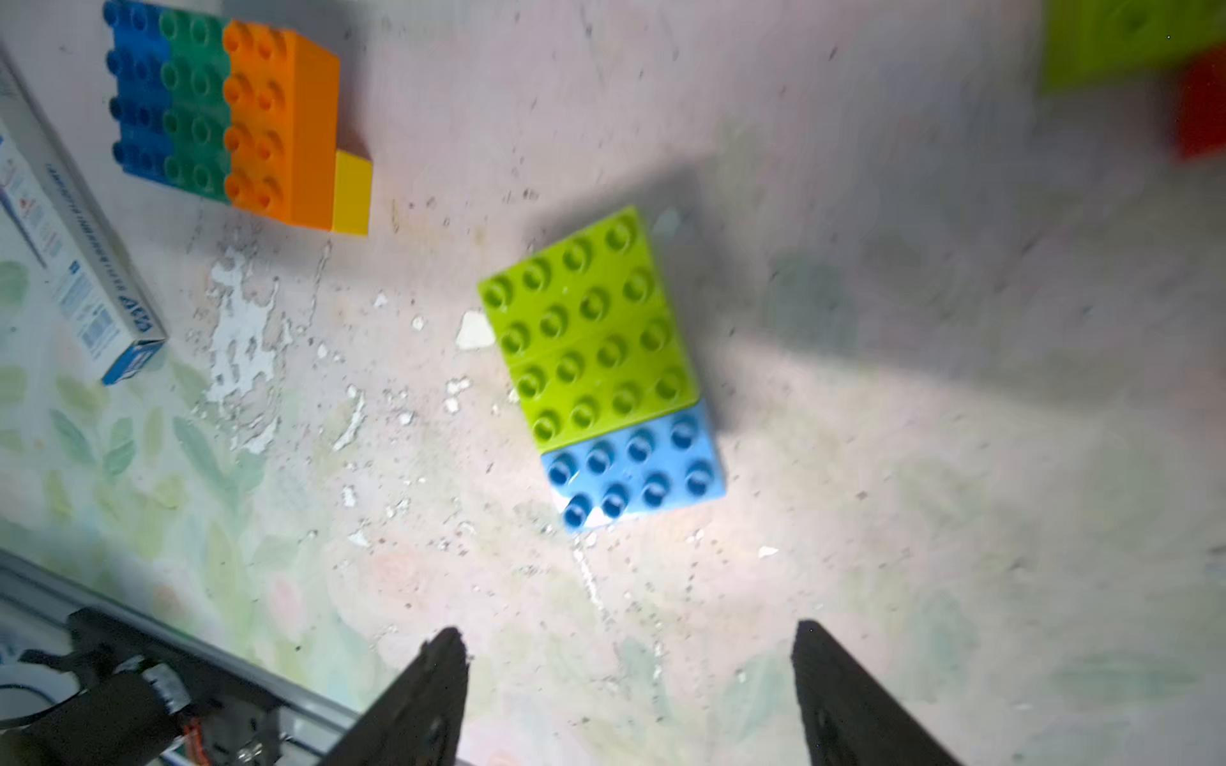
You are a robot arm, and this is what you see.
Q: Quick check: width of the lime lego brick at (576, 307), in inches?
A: 2.4
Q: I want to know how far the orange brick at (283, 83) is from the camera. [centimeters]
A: 16.4
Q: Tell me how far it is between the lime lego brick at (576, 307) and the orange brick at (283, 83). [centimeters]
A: 14.2
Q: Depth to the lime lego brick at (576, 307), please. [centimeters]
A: 14.8
